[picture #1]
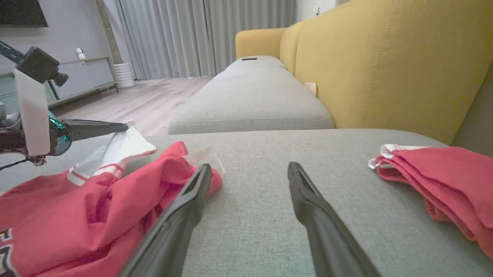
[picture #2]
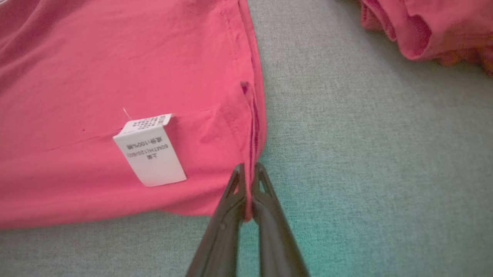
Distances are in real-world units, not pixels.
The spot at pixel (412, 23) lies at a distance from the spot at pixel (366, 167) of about 10.5 cm.
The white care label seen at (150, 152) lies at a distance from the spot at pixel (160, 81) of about 7.2 cm.
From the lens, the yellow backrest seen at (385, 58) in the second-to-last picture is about 43.4 cm away.
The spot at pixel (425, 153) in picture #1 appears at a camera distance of 21.7 cm.
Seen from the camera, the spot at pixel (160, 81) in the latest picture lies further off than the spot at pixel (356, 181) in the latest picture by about 2.6 cm.
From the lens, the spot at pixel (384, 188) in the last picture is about 11.7 cm away.
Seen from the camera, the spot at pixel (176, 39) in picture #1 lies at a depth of 335.4 cm.
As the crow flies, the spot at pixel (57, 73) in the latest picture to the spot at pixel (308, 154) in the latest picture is 21.5 cm.
